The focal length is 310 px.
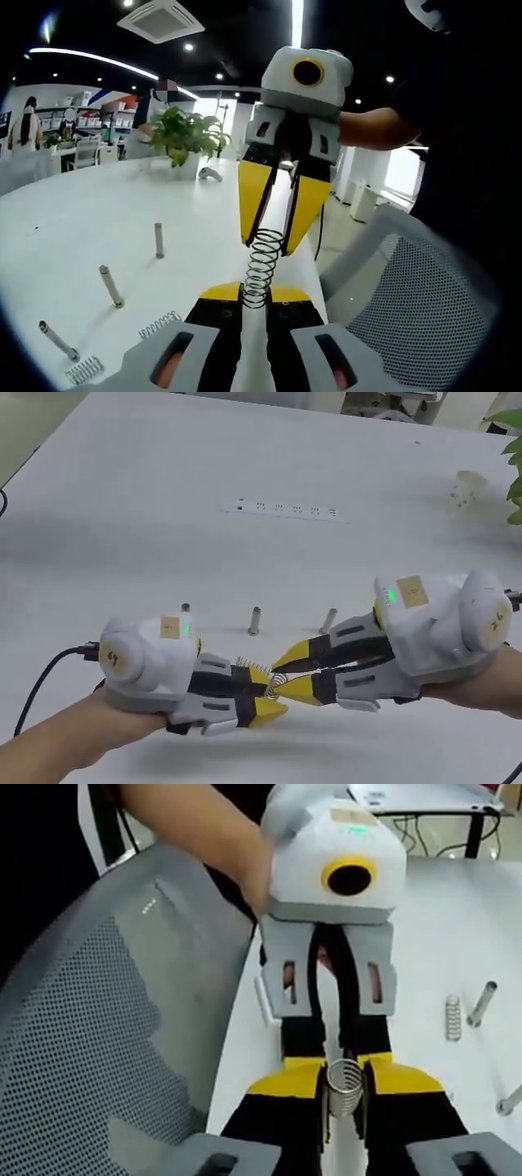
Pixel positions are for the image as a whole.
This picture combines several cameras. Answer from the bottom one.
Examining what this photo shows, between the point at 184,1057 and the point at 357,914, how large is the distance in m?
0.212

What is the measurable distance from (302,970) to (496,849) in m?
3.324

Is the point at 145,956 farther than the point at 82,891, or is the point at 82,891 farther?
the point at 145,956

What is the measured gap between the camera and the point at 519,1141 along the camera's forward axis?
0.167 metres

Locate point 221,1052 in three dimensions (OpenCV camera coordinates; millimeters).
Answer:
(-44, 78, 327)

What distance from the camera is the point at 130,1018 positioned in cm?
25.9

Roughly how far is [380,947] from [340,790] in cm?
9.7

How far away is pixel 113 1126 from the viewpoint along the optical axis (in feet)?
0.706

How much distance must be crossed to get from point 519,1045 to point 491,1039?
3.4cm

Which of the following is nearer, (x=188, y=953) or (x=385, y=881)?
(x=385, y=881)

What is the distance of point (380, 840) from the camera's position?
5.00 inches

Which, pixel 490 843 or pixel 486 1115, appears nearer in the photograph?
pixel 486 1115

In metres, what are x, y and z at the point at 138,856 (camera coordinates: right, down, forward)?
(-0.130, -0.116, 0.279)

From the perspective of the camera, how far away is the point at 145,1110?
24.2 cm

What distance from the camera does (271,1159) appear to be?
0.060 metres

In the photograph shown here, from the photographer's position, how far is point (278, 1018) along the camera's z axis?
171 mm

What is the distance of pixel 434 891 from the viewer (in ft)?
1.466

